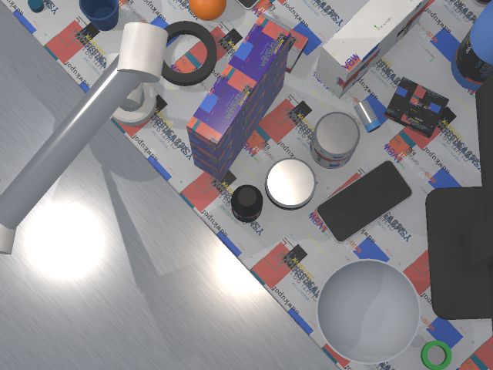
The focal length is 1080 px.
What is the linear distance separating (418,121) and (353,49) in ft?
0.665

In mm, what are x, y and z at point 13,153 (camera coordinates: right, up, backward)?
(-560, 75, -2587)

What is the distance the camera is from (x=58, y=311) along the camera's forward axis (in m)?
2.523

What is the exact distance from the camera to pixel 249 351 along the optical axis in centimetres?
251.0

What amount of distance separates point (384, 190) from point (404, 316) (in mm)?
212

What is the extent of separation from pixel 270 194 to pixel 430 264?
0.947 ft

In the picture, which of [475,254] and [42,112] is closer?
[475,254]

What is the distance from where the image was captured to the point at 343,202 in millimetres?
1799

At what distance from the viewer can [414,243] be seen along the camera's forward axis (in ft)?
5.894

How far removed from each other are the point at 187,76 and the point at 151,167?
0.789 m

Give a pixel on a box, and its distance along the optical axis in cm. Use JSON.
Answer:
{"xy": [239, 99], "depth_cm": 153.4}

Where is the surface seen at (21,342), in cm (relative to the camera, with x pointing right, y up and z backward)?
(-52.6, -36.7, -251.0)

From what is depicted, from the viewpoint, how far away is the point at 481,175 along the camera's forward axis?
1740mm

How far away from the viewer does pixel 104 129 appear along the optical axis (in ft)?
8.528

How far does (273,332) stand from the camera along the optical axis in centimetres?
251.8

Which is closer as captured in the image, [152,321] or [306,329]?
[306,329]

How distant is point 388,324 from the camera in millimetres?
1767

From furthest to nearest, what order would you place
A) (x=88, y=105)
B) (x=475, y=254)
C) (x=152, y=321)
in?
(x=152, y=321) > (x=475, y=254) > (x=88, y=105)

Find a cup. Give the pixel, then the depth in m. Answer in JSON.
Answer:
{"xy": [101, 13], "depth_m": 1.858}
